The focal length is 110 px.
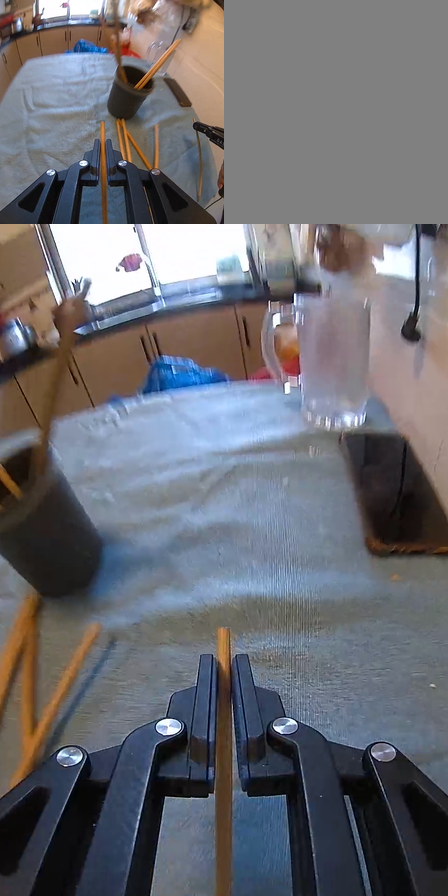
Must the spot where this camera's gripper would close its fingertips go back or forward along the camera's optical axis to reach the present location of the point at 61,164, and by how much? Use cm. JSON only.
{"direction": "forward", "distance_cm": 2.9}

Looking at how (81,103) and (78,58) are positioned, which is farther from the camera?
(78,58)

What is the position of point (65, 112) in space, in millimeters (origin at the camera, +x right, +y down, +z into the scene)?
(-107, -1, 227)

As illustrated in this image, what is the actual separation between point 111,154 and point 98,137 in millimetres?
122

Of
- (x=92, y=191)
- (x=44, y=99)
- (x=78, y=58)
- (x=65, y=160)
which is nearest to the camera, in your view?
(x=92, y=191)

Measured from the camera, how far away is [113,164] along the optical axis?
0.075 metres

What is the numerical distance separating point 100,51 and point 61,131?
617mm

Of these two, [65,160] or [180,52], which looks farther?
[180,52]

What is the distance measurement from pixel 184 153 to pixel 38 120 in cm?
38.0

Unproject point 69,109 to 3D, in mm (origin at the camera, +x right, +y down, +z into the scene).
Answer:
(-100, -6, 234)

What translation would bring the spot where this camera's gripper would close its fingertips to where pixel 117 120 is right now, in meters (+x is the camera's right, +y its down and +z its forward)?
(0.024, -0.018, 0.111)

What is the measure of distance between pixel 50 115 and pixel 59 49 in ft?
4.193

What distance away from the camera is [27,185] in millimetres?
110

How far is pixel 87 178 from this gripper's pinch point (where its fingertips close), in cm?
6.9

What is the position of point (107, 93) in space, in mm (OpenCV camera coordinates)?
(-11, -50, 291)

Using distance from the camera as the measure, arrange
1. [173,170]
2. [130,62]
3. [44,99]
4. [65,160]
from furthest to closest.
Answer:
[130,62], [44,99], [173,170], [65,160]

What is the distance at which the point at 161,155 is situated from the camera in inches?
8.27

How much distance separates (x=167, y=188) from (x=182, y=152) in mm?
240

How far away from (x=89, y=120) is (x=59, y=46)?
130.4 centimetres

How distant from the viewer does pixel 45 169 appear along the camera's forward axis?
144 millimetres

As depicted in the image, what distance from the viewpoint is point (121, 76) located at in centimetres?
18.4

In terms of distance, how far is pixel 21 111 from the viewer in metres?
0.197

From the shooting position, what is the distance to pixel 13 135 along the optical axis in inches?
6.18

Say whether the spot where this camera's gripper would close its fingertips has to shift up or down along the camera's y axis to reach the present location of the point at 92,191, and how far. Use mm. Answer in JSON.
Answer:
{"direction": "down", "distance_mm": 98}

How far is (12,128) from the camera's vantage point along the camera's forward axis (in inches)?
6.50

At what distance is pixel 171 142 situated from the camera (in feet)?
0.775
